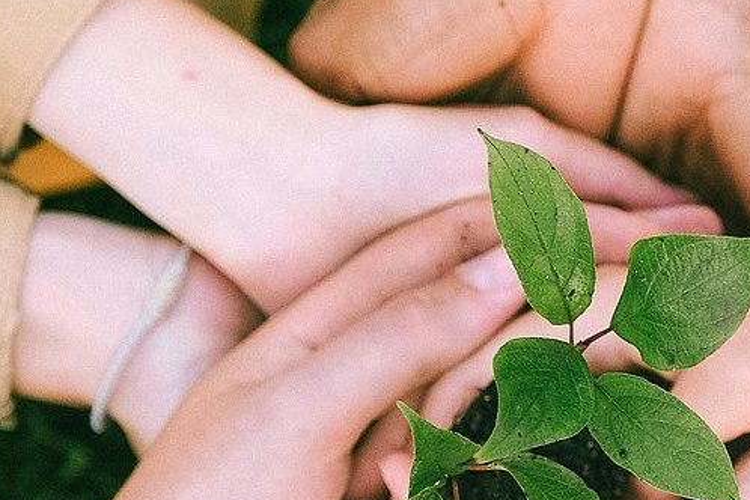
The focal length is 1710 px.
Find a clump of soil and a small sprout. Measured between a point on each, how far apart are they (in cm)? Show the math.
Clump of soil: pixel (505, 493), depth ≈ 47.6 cm
Small sprout: pixel (547, 413), depth ≈ 36.7 cm
Gap across the image ≈ 3.0 cm
Depth gap = 47.6 - 36.7 = 10.9 cm
Straight-line distance = √(gap across the image² + depth gap²) = √(3.0² + 10.9²) = 11.3 cm
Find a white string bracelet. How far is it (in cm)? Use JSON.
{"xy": [139, 333], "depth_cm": 57.1}
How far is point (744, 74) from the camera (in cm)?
55.8
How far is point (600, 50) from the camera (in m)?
0.571
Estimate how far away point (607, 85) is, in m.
0.579
